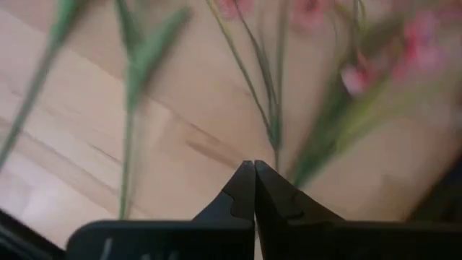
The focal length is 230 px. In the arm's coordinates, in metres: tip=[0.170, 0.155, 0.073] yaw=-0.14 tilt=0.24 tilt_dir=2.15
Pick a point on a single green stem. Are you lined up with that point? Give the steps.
Single green stem: pixel (271, 108)
Going straight down, the gripper lands at: (260, 132)
Error right in the picture ≈ 0.008 m
Error up in the picture ≈ 0.020 m
Picture right, in the arm's axes = (cos(yaw), sin(yaw)) = (cos(-0.14), sin(-0.14)) = (0.990, -0.140)
Picture up, in the arm's axes = (-sin(yaw), cos(yaw)) = (0.140, 0.990)
Move = error right · picture right + error up · picture up = 0.008 · (0.990, -0.140) + 0.020 · (0.140, 0.990) = (0.011, 0.019) m
Target = tip + move = (0.170, 0.155) + (0.011, 0.019) = (0.181, 0.174) m
Length of the move = √(0.011² + 0.019²) = 0.022 m
Lined up (within 0.02 m)? 0.022 ≥ 0.02, so no
